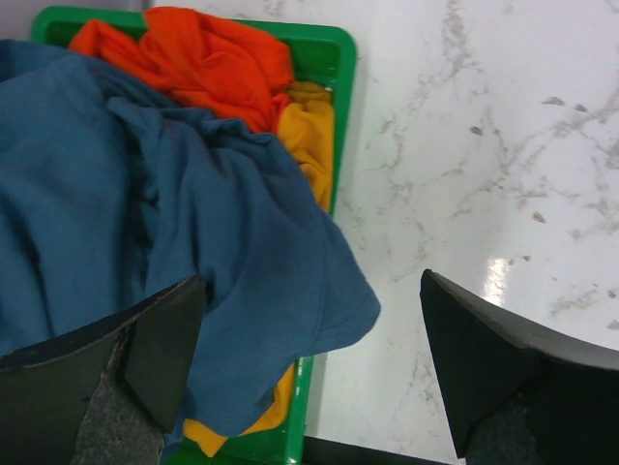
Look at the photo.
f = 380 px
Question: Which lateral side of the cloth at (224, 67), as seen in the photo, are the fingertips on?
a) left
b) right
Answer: b

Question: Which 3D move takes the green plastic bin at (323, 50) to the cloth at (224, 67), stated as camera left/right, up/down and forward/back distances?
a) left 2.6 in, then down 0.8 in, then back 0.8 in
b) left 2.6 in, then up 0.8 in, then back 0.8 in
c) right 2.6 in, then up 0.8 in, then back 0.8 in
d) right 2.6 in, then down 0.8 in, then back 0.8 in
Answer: a

